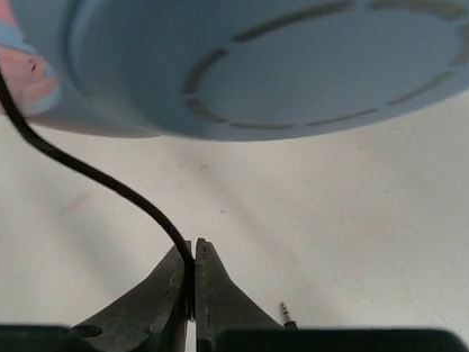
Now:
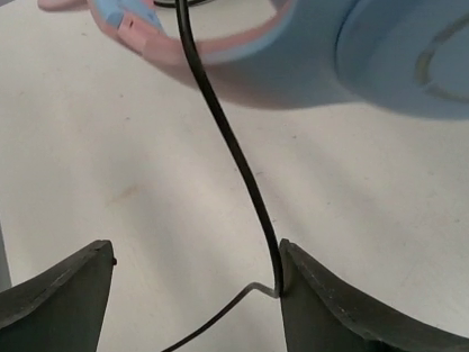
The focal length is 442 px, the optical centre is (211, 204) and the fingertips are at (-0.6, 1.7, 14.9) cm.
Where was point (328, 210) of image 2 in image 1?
[271, 196]
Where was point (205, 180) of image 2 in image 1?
[152, 181]
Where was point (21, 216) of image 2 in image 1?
out of view
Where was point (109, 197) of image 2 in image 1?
[61, 207]
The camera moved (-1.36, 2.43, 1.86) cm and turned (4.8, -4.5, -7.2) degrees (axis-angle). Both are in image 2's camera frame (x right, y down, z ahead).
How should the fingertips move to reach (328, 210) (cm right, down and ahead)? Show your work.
Same point in image 1: (271, 196)
Lens distortion: small
With the camera's turn undone = (271, 196) rotated by (-4.8, 4.5, 7.2) degrees = (305, 243)
Parallax in y = 243 - 210 = 33 px
Pixels from centre = 243 - 204 = 39 px
Depth = (focal length × move down - pixels from centre × move ahead) / parallax = (442 × 2.43 - 39 × 1.86) / 33 = (1074.06 - 72.54) / 33 = 1001.52 / 33 = 30.3 cm
Right of the camera = (x - centre x) × depth / focal length = (328 - 211) × 30.3 / 442 = 8.0 cm
Down from the camera = (y - centre y) × depth / focal length = (210 - 204) × 30.3 / 442 = 0.4 cm
Offset = (right, down, depth) - fingertips = (8.0, 0.4, 30.3) - (-0.6, 1.7, 14.9) = (8.6, -1.3, 15.4) cm
Between the fingers? no
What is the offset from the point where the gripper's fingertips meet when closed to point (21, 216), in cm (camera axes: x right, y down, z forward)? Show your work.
Same point in image 1: out of view, so can't triangulate
Depth by eye ≈ 36.2 cm
Right of the camera = (x - centre x) × depth / focal length = (21 - 211) × 36.2 / 442 = -15.6 cm
Down from the camera = (y - centre y) × depth / focal length = (216 - 204) × 36.2 / 442 = 1.0 cm
Offset = (right, down, depth) - fingertips = (-15.6, 1.0, 36.2) - (-0.6, 1.7, 14.9) = (-15.0, -0.7, 21.3) cm
Between the fingers? no
